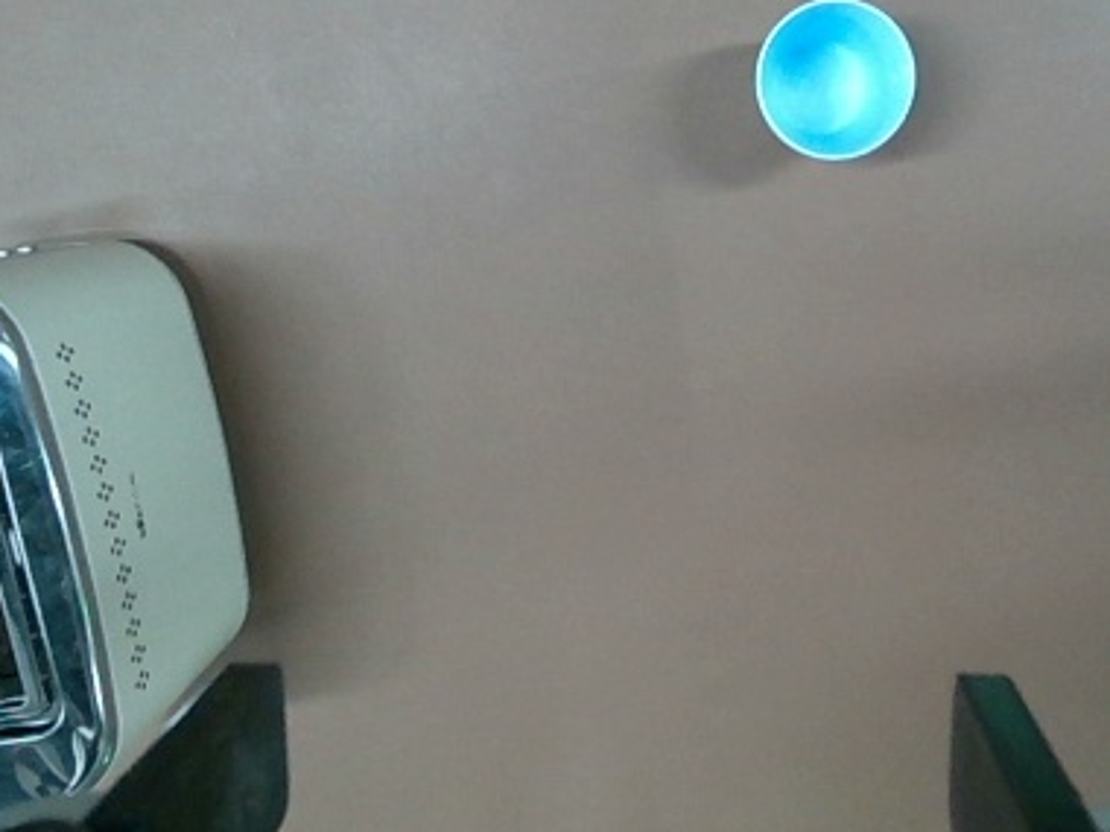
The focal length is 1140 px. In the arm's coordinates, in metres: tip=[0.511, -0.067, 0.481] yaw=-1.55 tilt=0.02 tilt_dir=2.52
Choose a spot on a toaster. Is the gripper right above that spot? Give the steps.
Toaster: at (13, 404)
Spot straight below the gripper: (688, 324)
Error right in the picture: about -0.283 m
Error up in the picture: about -0.008 m
Picture right, in the arm's axes = (cos(yaw), sin(yaw)) = (cos(-1.55), sin(-1.55)) = (0.021, -1.000)
Picture up, in the arm's axes = (-sin(yaw), cos(yaw)) = (1.000, 0.021)
Move = error right * picture right + error up * picture up = -0.283 * (0.021, -1.000) + (-0.008) * (1.000, 0.021) = (-0.014, 0.283) m
Target = tip + move = (0.511, -0.067) + (-0.014, 0.283) = (0.497, 0.216) m
Distance to move = sqrt((-0.014)^2 + 0.283^2) = 0.283 m
Lined up (within 0.02 m)? 0.283 >= 0.02, so no
